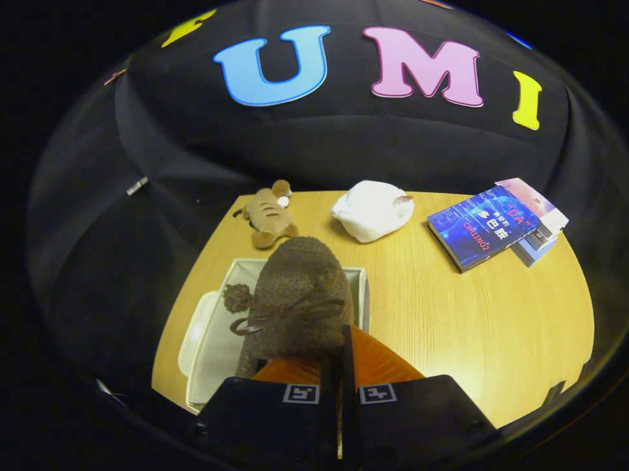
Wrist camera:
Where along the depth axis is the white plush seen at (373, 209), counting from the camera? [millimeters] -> Depth: 423 millimeters.
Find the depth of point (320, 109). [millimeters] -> About 517 millimeters from the camera.
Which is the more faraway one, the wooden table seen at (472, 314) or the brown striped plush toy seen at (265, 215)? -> Probably the brown striped plush toy.
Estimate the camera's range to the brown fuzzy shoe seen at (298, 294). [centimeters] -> Around 14.6 centimeters.
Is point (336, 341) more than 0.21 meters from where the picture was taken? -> nope
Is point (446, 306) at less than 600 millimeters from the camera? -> yep
